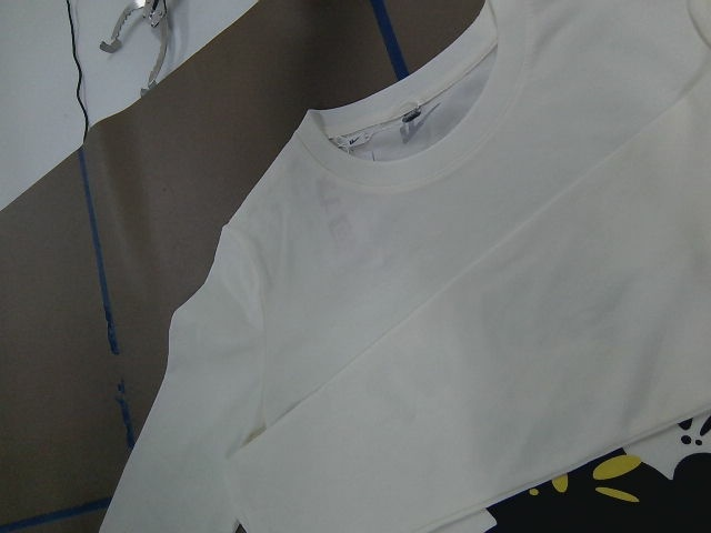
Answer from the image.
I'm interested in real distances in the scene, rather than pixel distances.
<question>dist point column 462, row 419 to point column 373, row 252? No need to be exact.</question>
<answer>The vector from point column 462, row 419 to point column 373, row 252 has a length of 14 centimetres.</answer>
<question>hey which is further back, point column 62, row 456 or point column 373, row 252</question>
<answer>Of point column 62, row 456 and point column 373, row 252, the more remote from the camera is point column 62, row 456.</answer>
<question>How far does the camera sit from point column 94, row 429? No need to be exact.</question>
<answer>In this image, the depth of point column 94, row 429 is roughly 56 centimetres.</answer>
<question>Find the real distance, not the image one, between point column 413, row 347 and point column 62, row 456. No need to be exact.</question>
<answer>As the crow flies, point column 413, row 347 to point column 62, row 456 is 46 centimetres.</answer>
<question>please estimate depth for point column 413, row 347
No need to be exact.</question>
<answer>Along the camera's viewing axis, point column 413, row 347 is 38 centimetres out.</answer>
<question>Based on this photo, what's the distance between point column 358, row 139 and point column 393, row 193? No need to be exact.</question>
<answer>The direct distance between point column 358, row 139 and point column 393, row 193 works out to 6 centimetres.</answer>
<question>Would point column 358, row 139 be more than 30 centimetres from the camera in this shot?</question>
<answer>yes</answer>
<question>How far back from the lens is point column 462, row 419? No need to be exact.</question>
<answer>In this image, the depth of point column 462, row 419 is roughly 36 centimetres.</answer>
